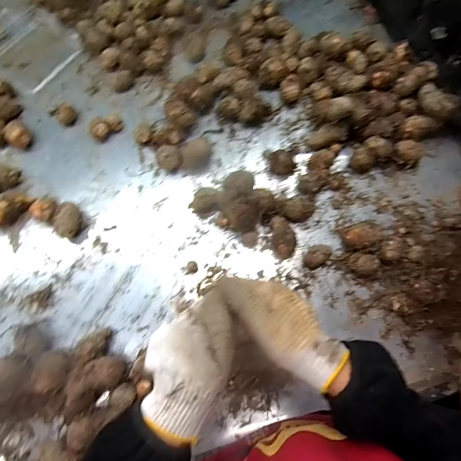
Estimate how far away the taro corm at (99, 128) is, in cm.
60.5
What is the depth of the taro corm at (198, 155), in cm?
58.8
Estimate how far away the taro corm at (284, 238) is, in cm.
53.2
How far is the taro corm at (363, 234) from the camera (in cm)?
53.3
